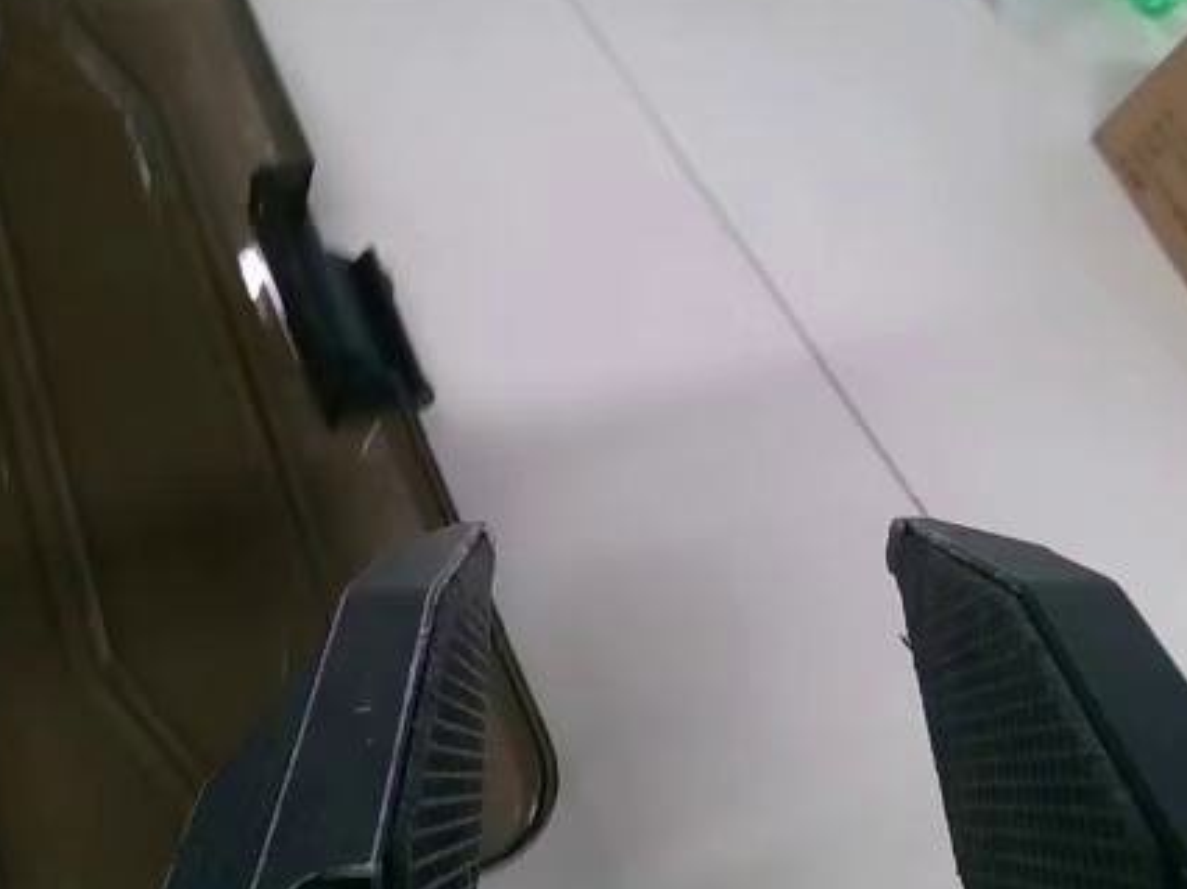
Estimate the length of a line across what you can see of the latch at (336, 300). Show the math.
True span ≈ 4.8 cm
Edges: (284, 163), (380, 413)
Span in pixels = √((380 - 284)² + (413 - 163)²) = 268 px
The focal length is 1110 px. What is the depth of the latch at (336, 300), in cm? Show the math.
Distance = focal length · true span / span in pixels = 1110 · 4.8 / 268 = 19.9 cm
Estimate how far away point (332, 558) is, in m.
0.168
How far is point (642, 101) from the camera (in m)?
0.278
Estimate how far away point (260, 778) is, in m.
0.065
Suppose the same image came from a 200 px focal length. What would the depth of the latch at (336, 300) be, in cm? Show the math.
Distance = focal length · true span / span in pixels = 200 · 4.8 / 268 = 3.6 cm
